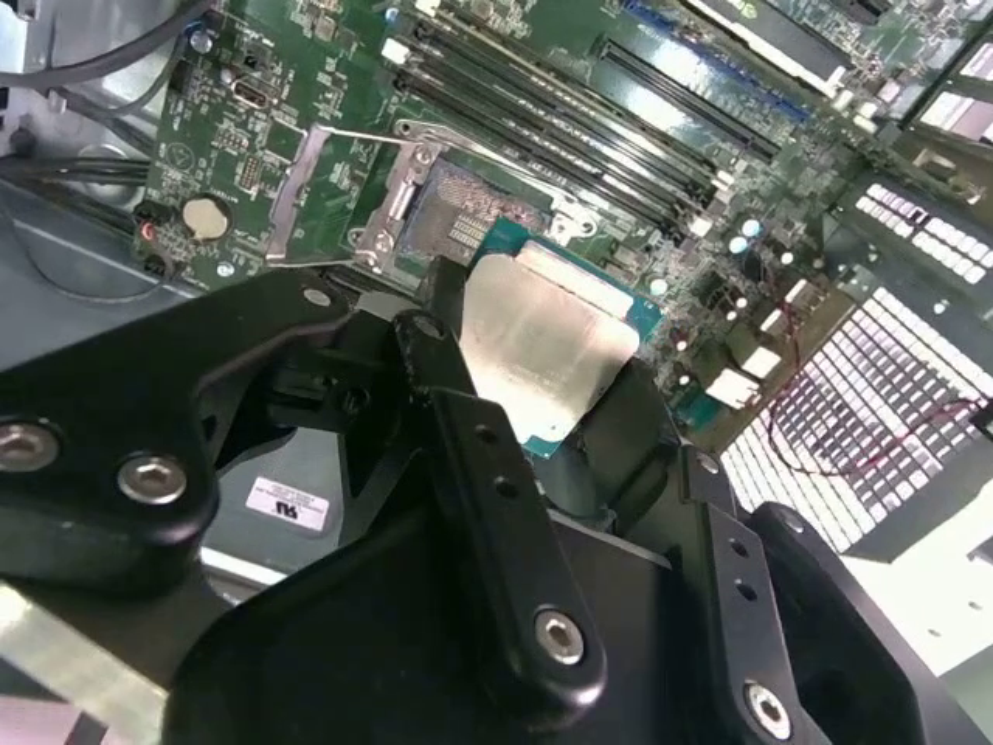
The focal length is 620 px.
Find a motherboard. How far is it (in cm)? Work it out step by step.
Pixel: (677, 143)
Opposite edges: (148, 203), (837, 203)
Apparent size = 837 - 148 = 689 px
True size ≈ 32.2 cm
Distance from the camera = focal length × true size / apparent size = 620 × 32.2 / 689 = 29.0 cm
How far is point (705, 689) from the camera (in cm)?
7.0
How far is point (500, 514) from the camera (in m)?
0.075
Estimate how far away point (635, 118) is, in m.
0.265
